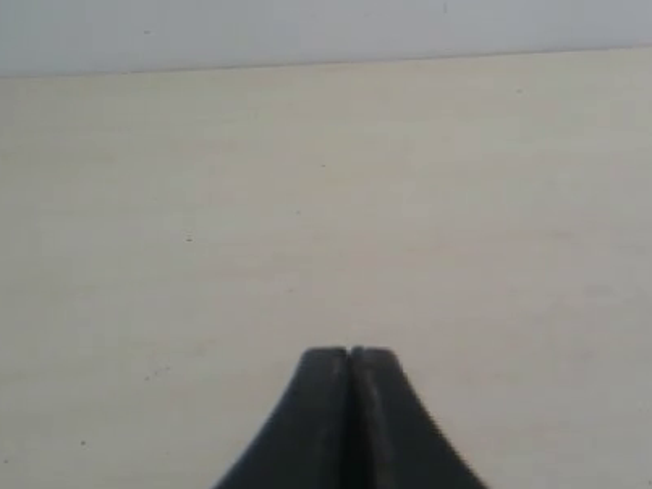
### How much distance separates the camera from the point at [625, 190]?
The depth is 51.5 centimeters.

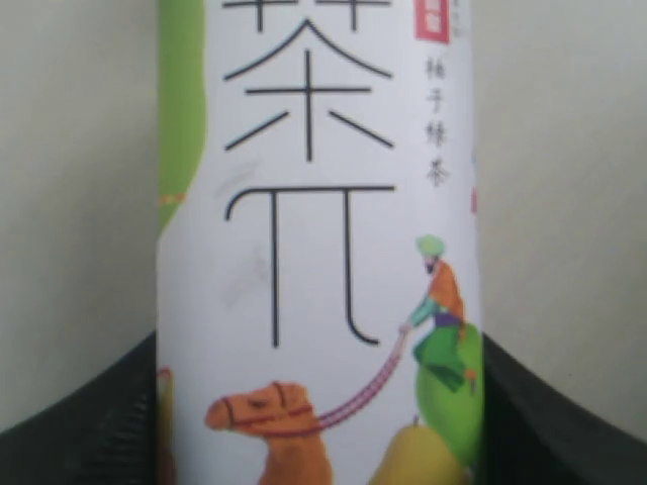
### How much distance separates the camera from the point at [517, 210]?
The depth is 14.8 centimeters.

